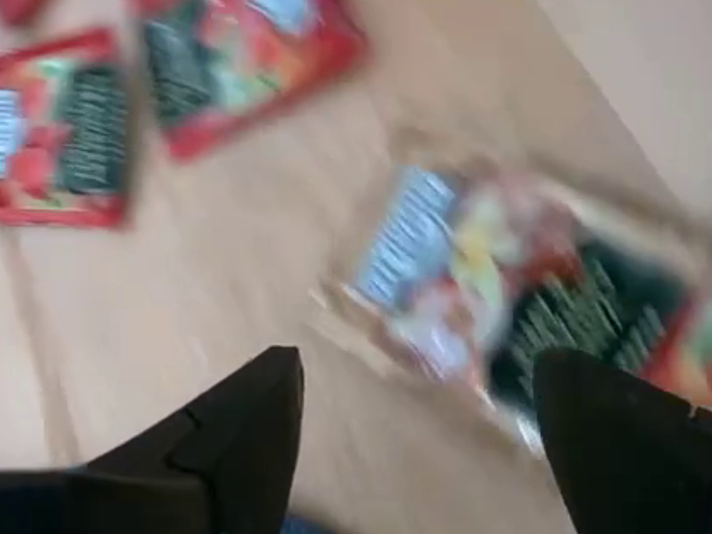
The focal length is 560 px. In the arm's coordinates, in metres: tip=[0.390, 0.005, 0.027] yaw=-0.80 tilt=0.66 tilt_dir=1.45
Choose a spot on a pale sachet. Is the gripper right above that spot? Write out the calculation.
Pale sachet: pixel (500, 303)
Spot straight below the gripper: (457, 354)
Offset right in the picture ≈ 0.010 m
Offset up in the picture ≈ 0.012 m
Picture right, in the arm's axes = (cos(yaw), sin(yaw)) = (cos(-0.80), sin(-0.80)) = (0.697, -0.717)
Picture up, in the arm's axes = (-sin(yaw), cos(yaw)) = (0.717, 0.697)
Move = offset right * picture right + offset up * picture up = 0.010 * (0.697, -0.717) + 0.012 * (0.717, 0.697) = (0.016, 0.001) m
Goal = tip + move = (0.390, 0.005) + (0.016, 0.001) = (0.406, 0.006) m
Length of the move = sqrt(0.016^2 + 0.001^2) = 0.016 m
Lined up (within 0.02 m)? 0.016 < 0.02, so yes
